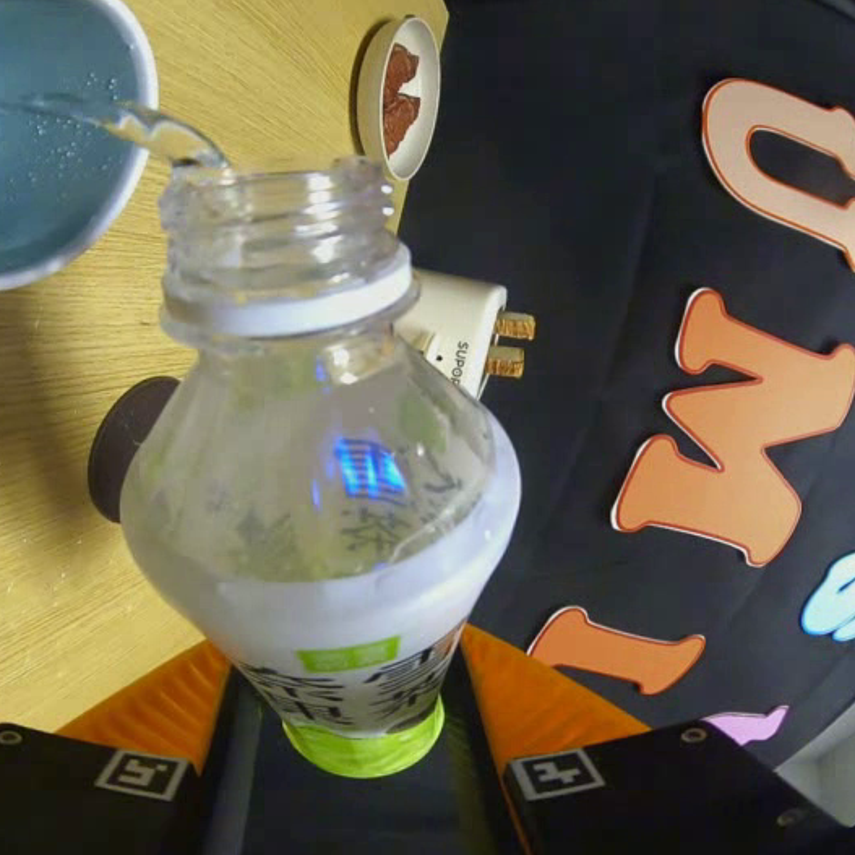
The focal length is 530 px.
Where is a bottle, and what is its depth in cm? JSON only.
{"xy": [323, 485], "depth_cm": 7.0}
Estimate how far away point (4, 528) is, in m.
0.24
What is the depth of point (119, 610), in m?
0.35
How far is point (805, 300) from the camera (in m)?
0.49
